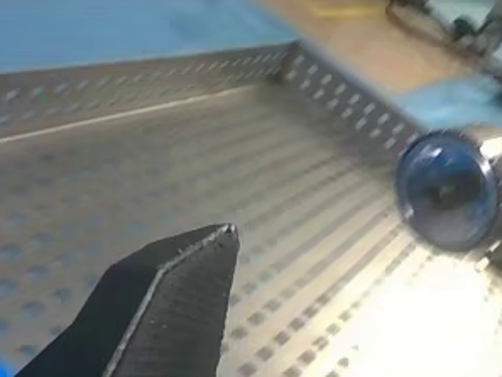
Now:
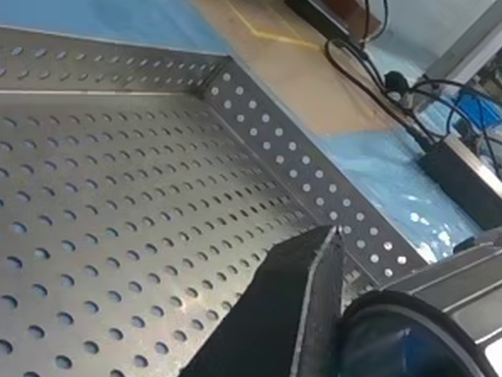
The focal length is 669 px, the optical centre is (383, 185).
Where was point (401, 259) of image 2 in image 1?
hidden
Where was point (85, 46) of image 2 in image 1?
[172, 62]
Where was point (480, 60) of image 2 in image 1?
out of view
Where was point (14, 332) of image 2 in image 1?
hidden
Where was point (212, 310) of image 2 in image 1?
[323, 261]
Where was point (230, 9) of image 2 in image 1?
out of view
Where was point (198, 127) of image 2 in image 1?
[283, 110]
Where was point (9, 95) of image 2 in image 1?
[122, 117]
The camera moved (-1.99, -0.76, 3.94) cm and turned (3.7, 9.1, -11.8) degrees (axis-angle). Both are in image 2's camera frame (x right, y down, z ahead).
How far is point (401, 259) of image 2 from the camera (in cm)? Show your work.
In image 1: hidden, so can't triangulate
Depth ≈ 49.8 cm
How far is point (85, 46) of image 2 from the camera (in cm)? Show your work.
In image 1: (172, 62)
Lens distortion: small
Without the rotation = (172, 62) rotated by (-3.7, -9.1, 11.8) degrees = (80, 46)
Parallax in x = 80 - 85 = -5 px, too small to triangulate
Depth ≈ 36.1 cm
